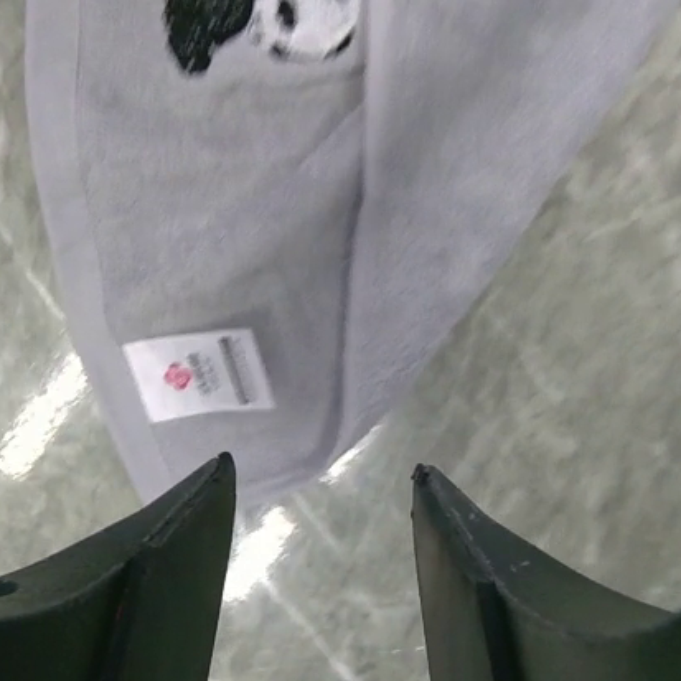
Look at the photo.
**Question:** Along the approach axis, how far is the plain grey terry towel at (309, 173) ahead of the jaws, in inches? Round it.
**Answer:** 5in

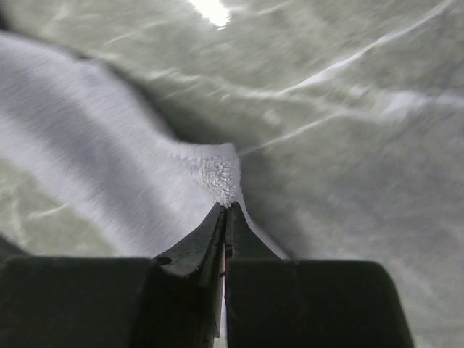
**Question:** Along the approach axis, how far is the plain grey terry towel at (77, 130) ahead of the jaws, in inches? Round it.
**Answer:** 2in

